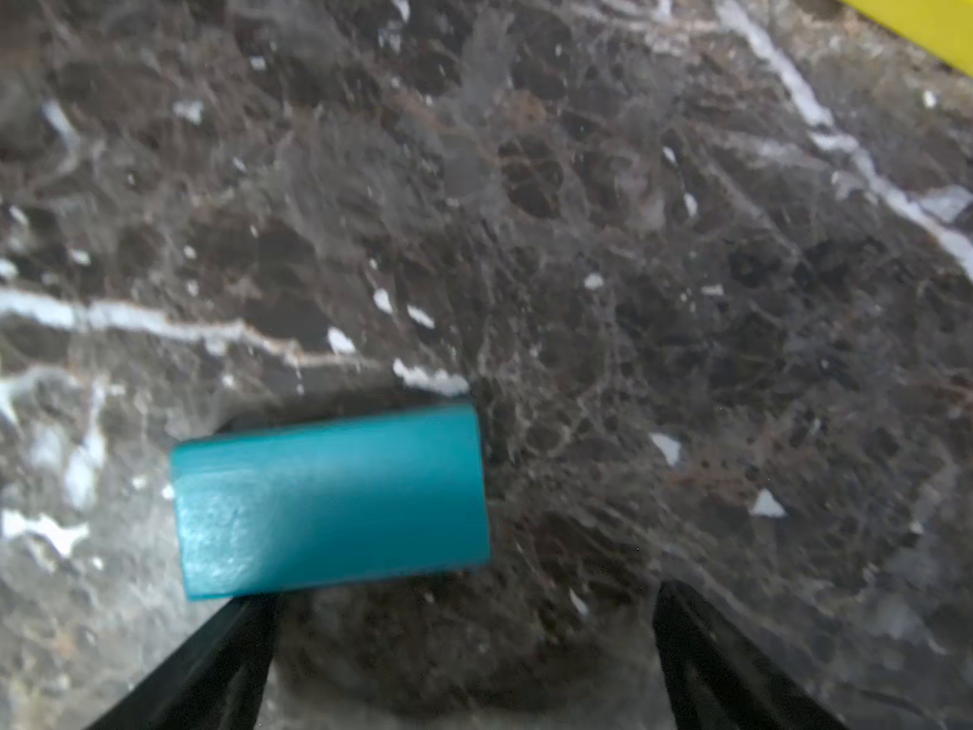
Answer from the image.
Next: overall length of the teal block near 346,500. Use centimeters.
5.9 centimeters.
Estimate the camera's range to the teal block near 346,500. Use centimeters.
8.4 centimeters.
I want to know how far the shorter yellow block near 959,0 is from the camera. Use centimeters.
9.4 centimeters.
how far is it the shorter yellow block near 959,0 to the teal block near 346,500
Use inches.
6.5 inches.
